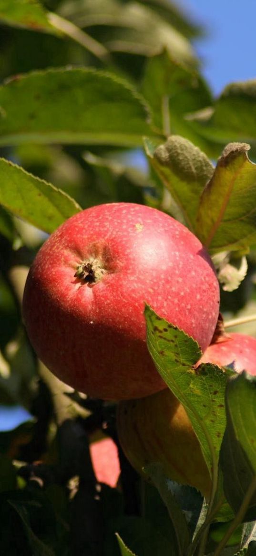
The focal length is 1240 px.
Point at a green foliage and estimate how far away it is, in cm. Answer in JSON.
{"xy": [189, 383], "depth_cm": 41.2}
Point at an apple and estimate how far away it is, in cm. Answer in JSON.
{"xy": [114, 296], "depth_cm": 42.8}
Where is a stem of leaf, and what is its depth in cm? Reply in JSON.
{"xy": [165, 115], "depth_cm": 62.4}
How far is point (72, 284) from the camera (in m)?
0.439
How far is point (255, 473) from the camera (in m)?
0.406
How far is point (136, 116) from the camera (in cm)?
58.1
